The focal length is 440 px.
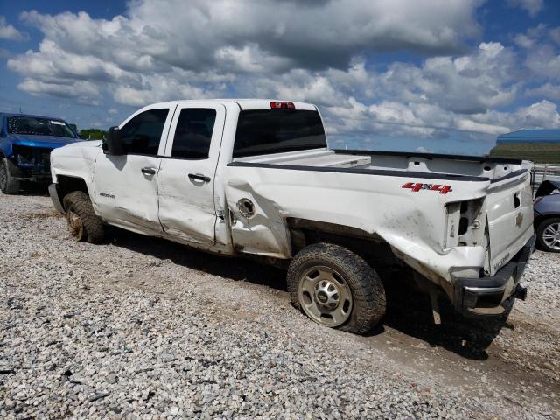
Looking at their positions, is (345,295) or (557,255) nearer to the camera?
(345,295)

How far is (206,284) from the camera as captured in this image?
4.86m

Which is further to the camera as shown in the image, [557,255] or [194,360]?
[557,255]

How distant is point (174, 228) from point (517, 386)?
11.5 feet

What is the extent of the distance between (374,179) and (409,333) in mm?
1542

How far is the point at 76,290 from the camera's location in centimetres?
440

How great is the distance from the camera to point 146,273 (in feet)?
17.1

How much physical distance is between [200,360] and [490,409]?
1988 millimetres

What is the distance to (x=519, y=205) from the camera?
3.83 metres

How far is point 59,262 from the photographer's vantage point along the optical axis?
5285 millimetres

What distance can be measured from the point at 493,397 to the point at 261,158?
2.95m

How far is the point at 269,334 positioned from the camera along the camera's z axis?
368cm

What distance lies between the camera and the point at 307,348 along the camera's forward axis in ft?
11.4

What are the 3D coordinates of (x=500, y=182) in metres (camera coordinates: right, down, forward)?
(1.69, -0.21, 3.37)

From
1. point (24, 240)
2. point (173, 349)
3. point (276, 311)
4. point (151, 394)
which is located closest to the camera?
point (151, 394)

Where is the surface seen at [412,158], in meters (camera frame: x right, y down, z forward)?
(1.60, -0.62, 5.31)

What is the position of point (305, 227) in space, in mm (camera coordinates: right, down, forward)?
(229, 151, 3889)

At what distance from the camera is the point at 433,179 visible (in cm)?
307

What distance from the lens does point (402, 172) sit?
323cm

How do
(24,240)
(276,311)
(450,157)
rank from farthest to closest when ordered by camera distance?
(24,240) → (450,157) → (276,311)

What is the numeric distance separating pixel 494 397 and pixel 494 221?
1236 mm

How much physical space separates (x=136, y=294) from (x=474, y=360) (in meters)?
3.15

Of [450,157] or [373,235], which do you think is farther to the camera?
[450,157]
